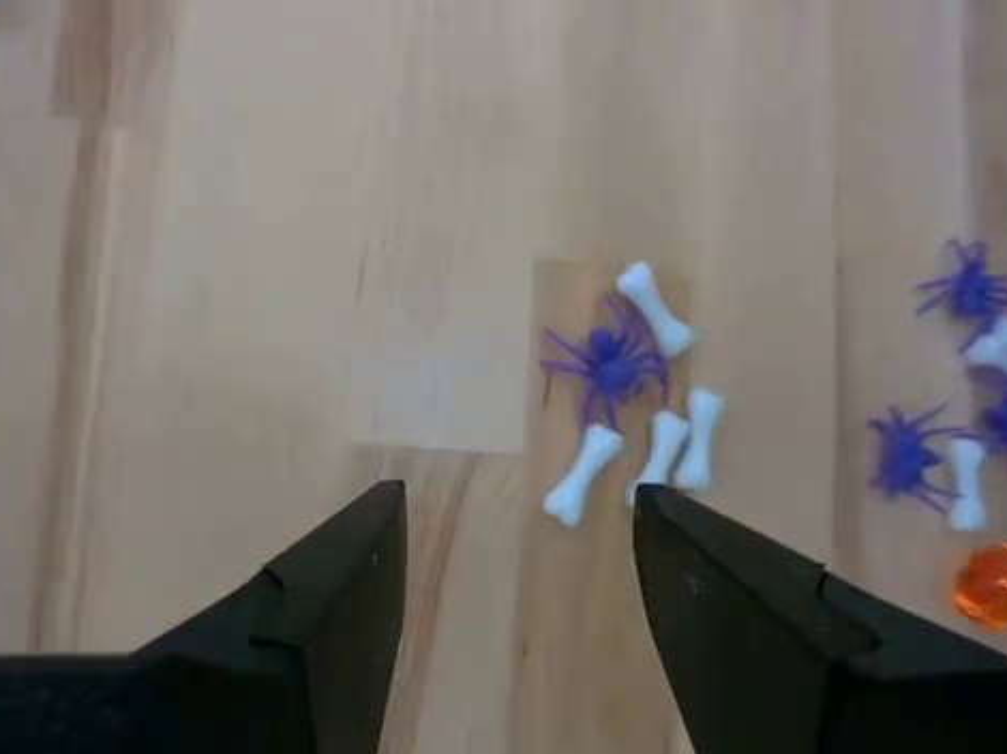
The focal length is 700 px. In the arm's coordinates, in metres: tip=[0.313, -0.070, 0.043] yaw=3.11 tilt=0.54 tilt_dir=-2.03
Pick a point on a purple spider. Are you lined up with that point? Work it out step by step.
Purple spider: pixel (611, 367)
Spot straight below the gripper: (451, 507)
Error right in the picture: about 0.040 m
Error up in the picture: about 0.033 m
Picture right, in the arm's axes = (cos(yaw), sin(yaw)) = (cos(3.11), sin(3.11)) = (-1.000, 0.032)
Picture up, in the arm's axes = (-sin(yaw), cos(yaw)) = (-0.032, -1.000)
Move = error right * picture right + error up * picture up = 0.040 * (-1.000, 0.032) + 0.033 * (-0.032, -1.000) = (-0.041, -0.032) m
Goal = tip + move = (0.313, -0.070) + (-0.041, -0.032) = (0.272, -0.102) m
Distance to move = sqrt((-0.041)^2 + (-0.032)^2) = 0.052 m
Lined up (within 0.02 m)? 0.052 >= 0.02, so no
